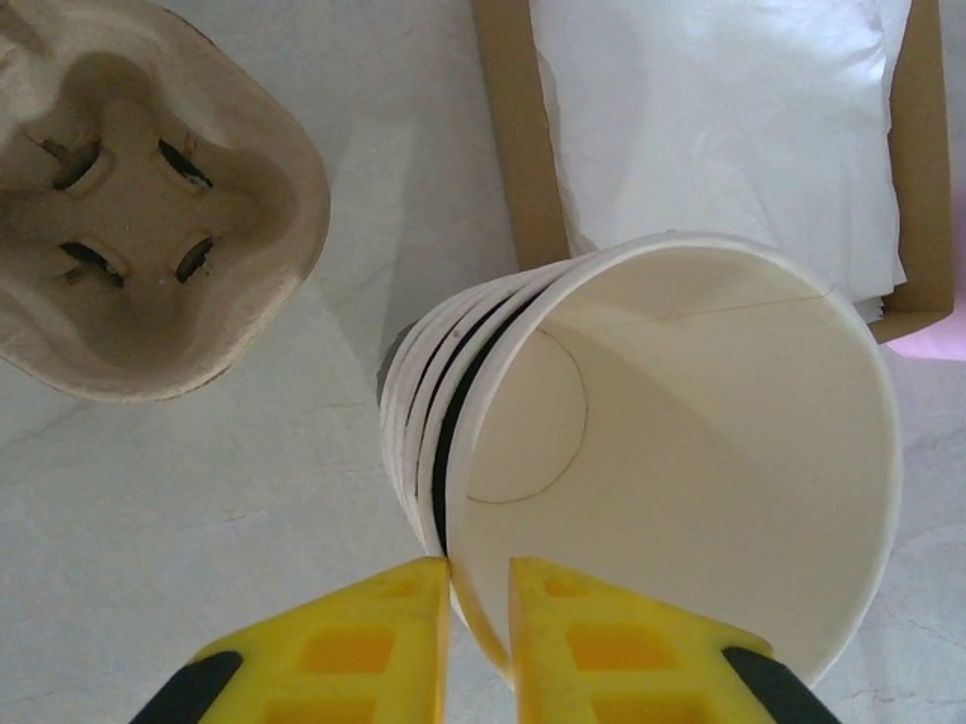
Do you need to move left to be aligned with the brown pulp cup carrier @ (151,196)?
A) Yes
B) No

A

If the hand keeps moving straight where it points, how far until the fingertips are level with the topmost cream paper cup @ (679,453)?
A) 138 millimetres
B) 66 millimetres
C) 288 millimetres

B

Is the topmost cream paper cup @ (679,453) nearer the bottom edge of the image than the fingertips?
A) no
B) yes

A

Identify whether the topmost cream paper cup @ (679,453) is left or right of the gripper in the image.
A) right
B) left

A

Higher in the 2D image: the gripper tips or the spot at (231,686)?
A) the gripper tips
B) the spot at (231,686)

A

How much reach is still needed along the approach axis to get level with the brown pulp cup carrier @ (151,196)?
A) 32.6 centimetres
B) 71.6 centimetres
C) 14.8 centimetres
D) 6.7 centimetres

C

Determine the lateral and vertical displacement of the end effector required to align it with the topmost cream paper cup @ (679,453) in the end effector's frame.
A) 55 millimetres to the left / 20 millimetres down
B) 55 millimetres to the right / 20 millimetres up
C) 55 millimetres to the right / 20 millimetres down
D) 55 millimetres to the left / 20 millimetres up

C

